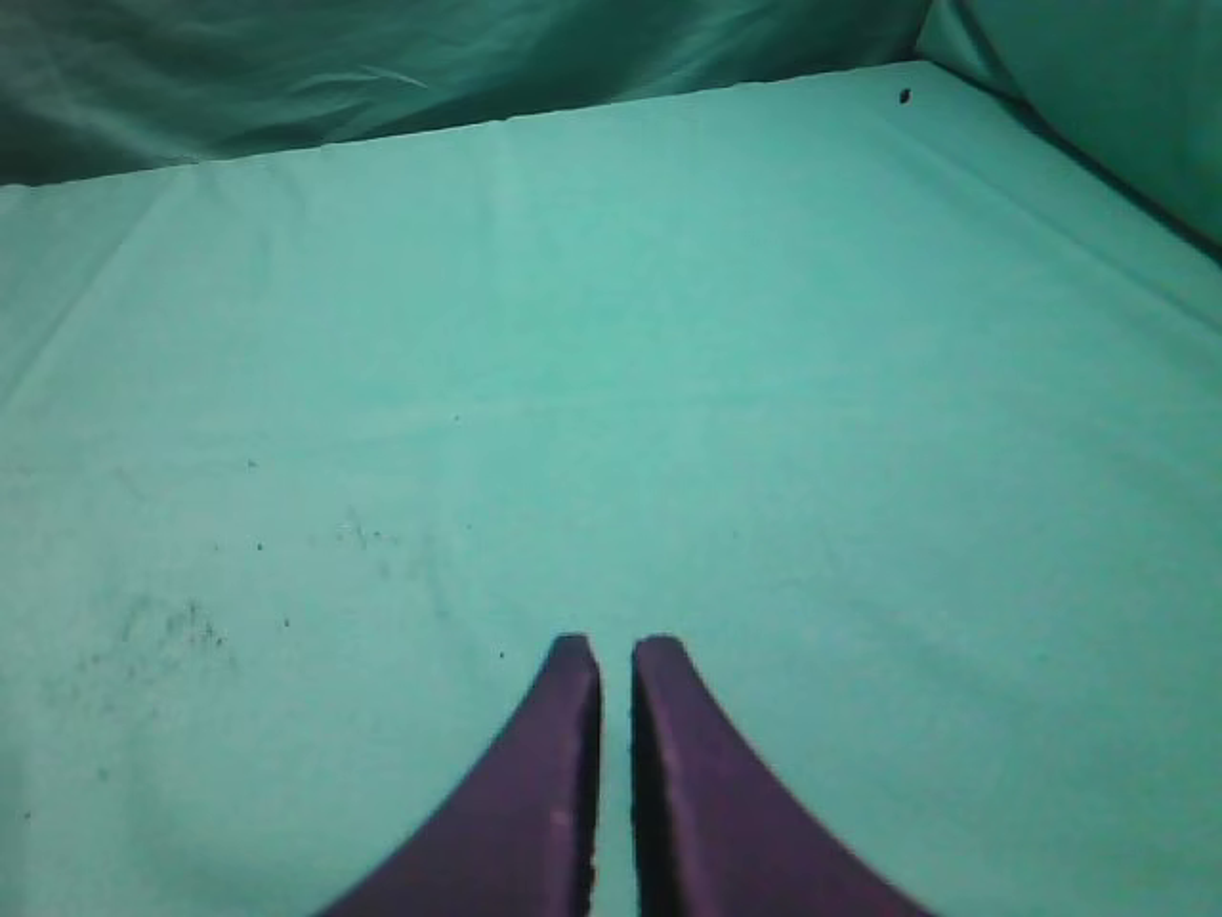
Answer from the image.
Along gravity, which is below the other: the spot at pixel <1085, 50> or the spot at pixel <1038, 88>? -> The spot at pixel <1038, 88> is lower.
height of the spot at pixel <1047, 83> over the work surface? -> It's 29 millimetres up.
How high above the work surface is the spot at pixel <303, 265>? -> It's 0 millimetres up.
